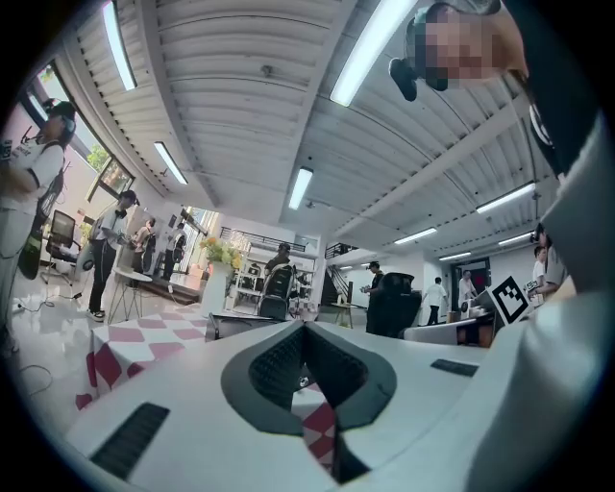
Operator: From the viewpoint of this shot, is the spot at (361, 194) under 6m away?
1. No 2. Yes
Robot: 2
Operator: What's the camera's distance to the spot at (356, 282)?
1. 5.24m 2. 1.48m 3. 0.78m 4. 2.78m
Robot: 1
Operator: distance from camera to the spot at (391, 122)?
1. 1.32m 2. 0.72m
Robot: 1
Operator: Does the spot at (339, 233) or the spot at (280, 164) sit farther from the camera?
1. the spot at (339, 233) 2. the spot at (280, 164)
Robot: 1
